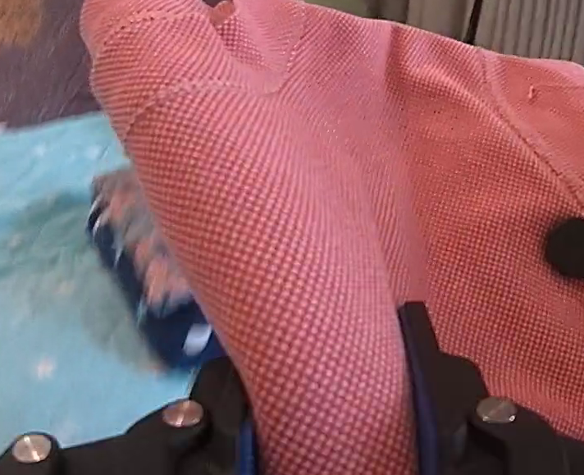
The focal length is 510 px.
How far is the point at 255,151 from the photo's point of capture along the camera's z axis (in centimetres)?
10.2

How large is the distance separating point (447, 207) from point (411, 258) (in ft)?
0.07

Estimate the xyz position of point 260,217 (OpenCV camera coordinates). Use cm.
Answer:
(-0.6, -0.4, 9.6)

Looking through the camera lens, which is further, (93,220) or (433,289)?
(93,220)

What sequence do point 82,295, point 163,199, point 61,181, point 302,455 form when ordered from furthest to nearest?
1. point 61,181
2. point 82,295
3. point 163,199
4. point 302,455

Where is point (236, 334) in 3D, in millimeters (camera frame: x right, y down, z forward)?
(-10, 18, 90)

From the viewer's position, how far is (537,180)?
14.8 centimetres

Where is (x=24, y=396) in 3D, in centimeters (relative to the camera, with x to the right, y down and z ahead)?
(-23.8, 14.4, 38.7)

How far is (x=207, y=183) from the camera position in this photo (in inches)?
3.87

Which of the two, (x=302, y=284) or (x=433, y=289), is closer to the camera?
(x=302, y=284)

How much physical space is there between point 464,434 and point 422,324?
0.03 m

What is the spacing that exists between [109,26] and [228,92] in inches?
1.79

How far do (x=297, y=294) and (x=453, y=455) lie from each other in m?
0.04

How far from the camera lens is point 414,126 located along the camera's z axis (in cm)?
15.5

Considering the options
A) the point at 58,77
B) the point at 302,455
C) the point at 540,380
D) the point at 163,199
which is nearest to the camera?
the point at 302,455

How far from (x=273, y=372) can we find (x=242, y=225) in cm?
2.8

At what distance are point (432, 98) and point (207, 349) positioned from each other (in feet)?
1.11

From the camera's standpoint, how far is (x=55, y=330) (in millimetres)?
468

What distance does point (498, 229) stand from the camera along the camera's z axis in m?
0.14

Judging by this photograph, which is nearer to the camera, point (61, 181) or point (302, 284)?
point (302, 284)

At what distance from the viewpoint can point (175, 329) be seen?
42.0 cm

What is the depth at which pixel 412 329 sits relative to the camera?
0.10m

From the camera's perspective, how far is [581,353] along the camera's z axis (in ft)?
0.43
